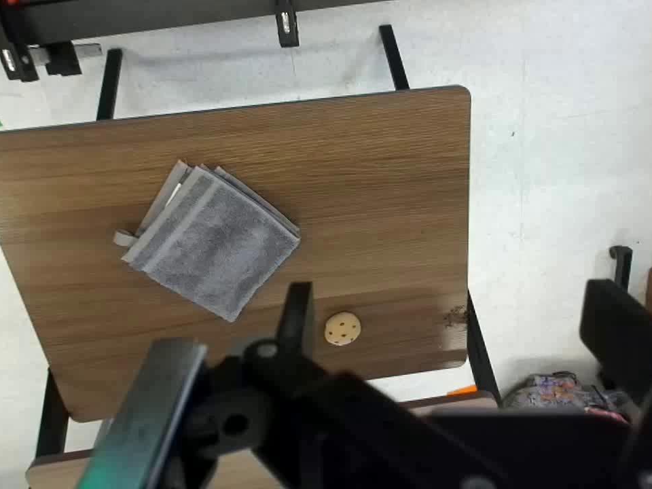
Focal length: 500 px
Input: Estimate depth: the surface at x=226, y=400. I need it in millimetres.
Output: ~106 millimetres
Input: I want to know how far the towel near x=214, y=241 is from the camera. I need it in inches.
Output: ~26.6 inches
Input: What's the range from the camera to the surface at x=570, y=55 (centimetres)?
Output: ~123.2 centimetres
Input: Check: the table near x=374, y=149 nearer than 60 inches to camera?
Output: Yes
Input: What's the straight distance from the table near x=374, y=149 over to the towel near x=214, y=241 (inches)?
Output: ~9.6 inches
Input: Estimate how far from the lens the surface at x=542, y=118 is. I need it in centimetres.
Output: ~129.6 centimetres
